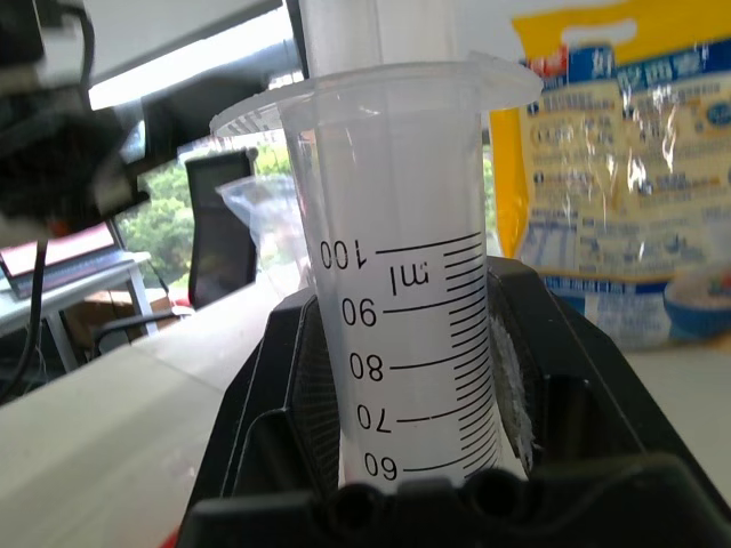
(1) Which is the closer of the two, pixel (412, 446) or pixel (602, 89)? Use a full sentence.
Solution: Looking at pixel (412, 446) and pixel (602, 89), what sits nearer the lens is pixel (412, 446).
(2) What's the camera depth reading for pixel (450, 136) in metres? Use a full sentence.
Solution: Pixel (450, 136) sits 0.071 m from the camera.
(3) Distance of pixel (439, 87) from the lens in metres? Use a full sentence.
Solution: From the viewpoint of this photo, pixel (439, 87) is 0.068 m away.
